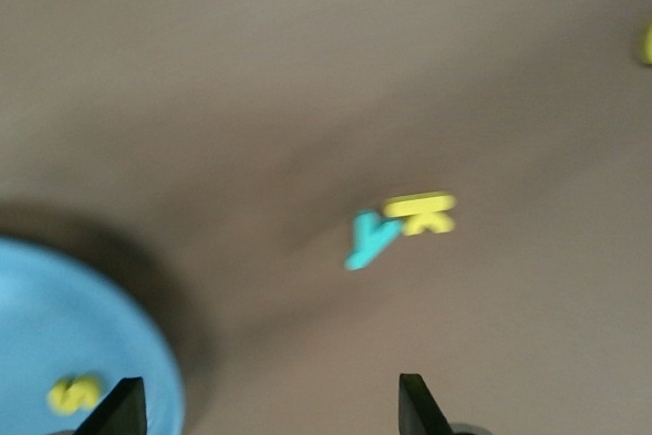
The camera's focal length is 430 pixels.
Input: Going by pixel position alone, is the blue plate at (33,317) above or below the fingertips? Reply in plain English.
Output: In the photo, the blue plate at (33,317) is above the fingertips.
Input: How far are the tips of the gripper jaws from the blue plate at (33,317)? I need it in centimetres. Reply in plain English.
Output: Around 14.3 cm, I'd say.
